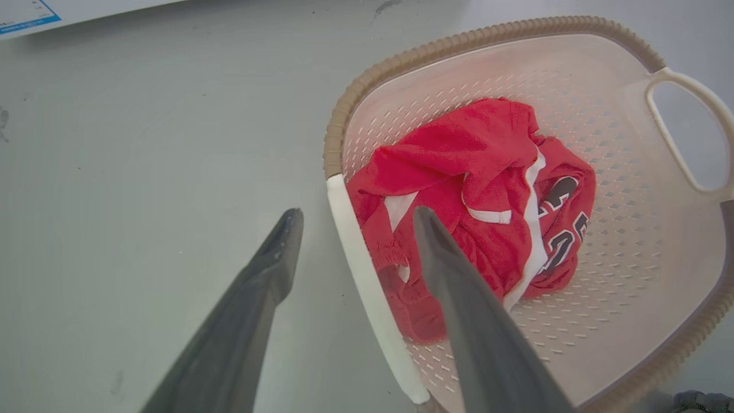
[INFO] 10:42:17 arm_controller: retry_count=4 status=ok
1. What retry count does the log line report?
4 retries
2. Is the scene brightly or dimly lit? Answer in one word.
Brightly
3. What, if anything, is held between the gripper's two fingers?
Nothing, they are open
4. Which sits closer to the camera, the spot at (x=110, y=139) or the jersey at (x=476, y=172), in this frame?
The jersey at (x=476, y=172).
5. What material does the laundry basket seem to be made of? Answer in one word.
Plastic
